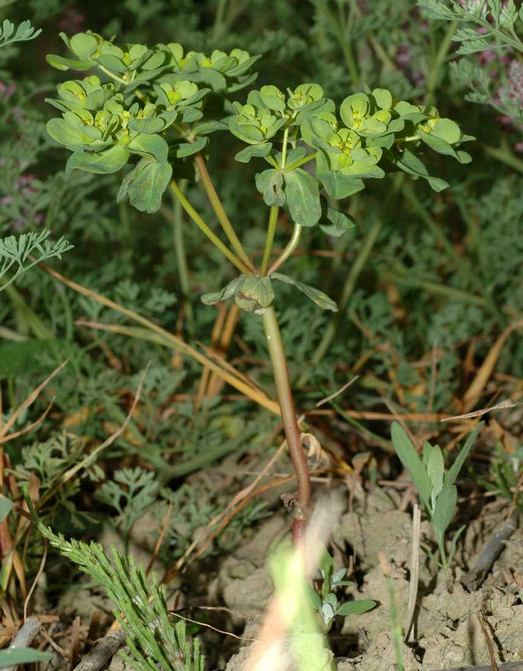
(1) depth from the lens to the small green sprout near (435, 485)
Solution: I'd estimate 27.6 cm.
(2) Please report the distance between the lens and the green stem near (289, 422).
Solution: The camera is 26.1 cm from the green stem near (289, 422).
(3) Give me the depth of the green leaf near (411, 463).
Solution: Its depth is about 27.2 cm.
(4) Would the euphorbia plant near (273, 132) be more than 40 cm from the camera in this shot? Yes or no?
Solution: no
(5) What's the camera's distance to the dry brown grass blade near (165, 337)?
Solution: It's roughly 34.3 cm from the lens.
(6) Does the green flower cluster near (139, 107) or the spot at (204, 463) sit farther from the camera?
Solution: Probably the spot at (204, 463).
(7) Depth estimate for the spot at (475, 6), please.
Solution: It's about 26.2 cm away.
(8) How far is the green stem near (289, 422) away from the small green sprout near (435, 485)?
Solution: 4.2 cm
